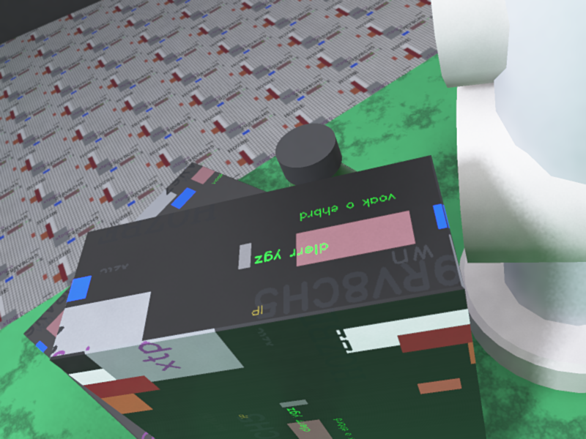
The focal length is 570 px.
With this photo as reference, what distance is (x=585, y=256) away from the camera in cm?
27.6

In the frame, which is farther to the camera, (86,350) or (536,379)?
(536,379)

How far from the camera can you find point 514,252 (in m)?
0.282

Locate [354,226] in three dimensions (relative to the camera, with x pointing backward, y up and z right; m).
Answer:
(-0.201, -0.002, 0.022)

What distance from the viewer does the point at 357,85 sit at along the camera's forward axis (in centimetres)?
201.9

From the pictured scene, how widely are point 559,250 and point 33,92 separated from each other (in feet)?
9.510

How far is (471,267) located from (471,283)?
0.51 inches

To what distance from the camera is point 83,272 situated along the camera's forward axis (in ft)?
0.749

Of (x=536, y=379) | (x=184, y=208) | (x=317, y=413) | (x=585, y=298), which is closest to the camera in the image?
(x=317, y=413)

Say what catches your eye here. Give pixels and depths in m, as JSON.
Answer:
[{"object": "box", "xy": [282, 315], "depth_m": 0.187}]

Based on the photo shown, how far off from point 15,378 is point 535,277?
428 millimetres

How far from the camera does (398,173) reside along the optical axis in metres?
0.211

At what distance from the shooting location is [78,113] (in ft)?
8.144

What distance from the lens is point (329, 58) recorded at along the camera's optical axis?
2.177m

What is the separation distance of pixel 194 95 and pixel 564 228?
2.161 meters

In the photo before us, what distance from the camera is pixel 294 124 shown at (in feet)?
6.504

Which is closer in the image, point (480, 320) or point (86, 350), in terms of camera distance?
point (86, 350)

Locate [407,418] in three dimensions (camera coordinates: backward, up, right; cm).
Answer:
(-24.9, -8.7, 5.0)
